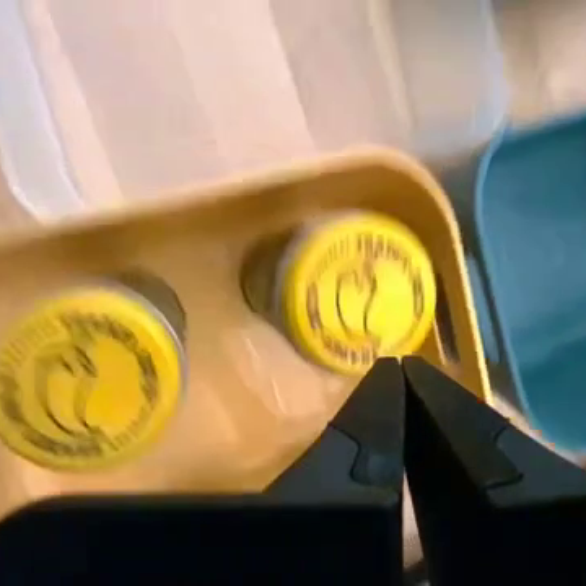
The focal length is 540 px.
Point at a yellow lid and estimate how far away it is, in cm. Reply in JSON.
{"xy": [83, 368], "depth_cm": 13.9}
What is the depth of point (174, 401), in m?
0.148
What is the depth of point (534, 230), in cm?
30.5
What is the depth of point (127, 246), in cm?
24.0
